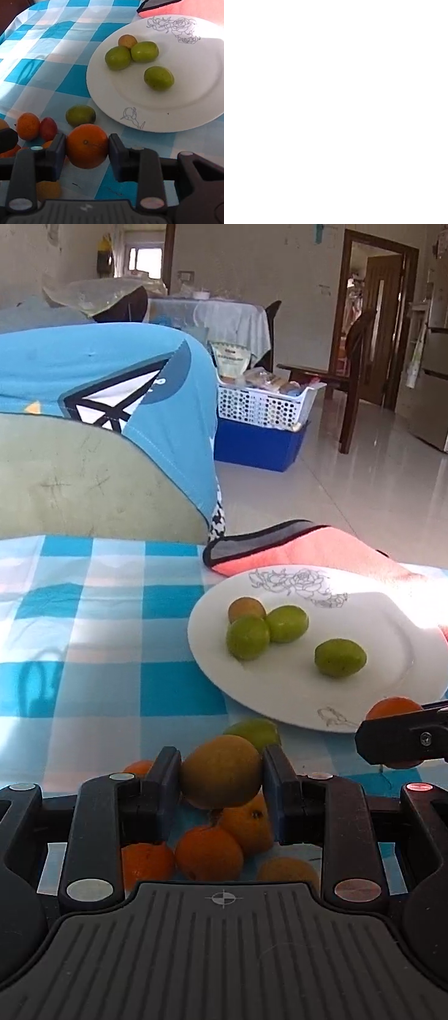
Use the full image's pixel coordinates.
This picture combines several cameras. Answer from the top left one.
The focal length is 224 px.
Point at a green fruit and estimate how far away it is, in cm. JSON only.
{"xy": [80, 115], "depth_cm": 24.0}
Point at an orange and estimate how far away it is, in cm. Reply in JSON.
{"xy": [87, 150], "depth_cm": 12.7}
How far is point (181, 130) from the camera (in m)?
0.197
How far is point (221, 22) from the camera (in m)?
0.272
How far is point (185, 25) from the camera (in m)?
0.300
